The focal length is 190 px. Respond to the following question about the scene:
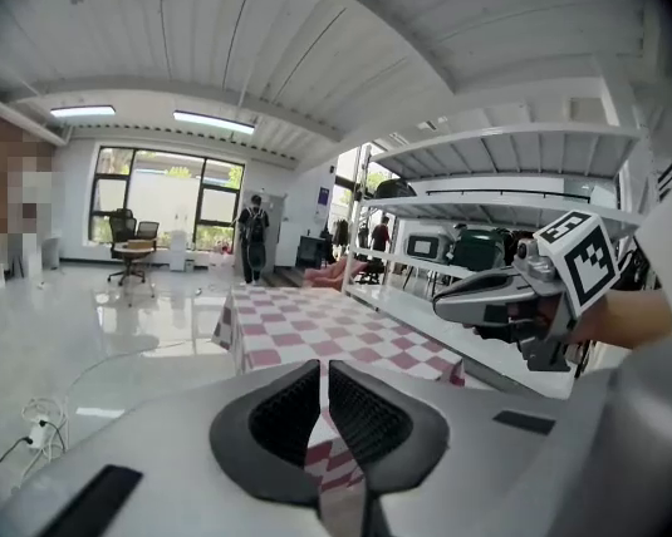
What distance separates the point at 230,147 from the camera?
319.1cm

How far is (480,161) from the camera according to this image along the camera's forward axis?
1085 millimetres

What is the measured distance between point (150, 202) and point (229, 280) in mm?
2389

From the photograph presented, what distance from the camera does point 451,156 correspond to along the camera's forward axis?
1.160 metres

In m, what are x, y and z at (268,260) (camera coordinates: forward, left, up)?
(3.907, 1.448, 0.178)

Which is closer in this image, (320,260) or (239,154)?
(239,154)

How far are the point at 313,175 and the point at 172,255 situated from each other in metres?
3.623

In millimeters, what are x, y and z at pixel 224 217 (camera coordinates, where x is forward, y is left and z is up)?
(3761, 2474, 1154)

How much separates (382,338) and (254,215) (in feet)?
9.574

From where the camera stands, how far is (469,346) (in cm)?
93.2

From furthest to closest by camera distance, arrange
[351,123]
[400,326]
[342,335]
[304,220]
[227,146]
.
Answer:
[304,220]
[227,146]
[351,123]
[400,326]
[342,335]

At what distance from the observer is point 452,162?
1240 millimetres

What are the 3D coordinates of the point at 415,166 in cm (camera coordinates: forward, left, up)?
(147.2, -68.4, 87.3)

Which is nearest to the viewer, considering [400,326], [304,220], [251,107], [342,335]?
[342,335]

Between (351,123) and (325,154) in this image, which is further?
(325,154)

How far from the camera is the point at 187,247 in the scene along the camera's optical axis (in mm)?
3371

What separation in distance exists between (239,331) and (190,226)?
4.083 metres

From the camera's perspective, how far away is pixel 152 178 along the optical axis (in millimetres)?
2641

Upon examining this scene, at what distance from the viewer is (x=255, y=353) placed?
0.411 metres

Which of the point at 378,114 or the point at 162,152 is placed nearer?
the point at 378,114

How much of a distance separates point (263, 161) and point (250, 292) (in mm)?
3965

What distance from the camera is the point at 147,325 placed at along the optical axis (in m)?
1.329

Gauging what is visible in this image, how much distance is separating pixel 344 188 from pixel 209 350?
509.0 centimetres
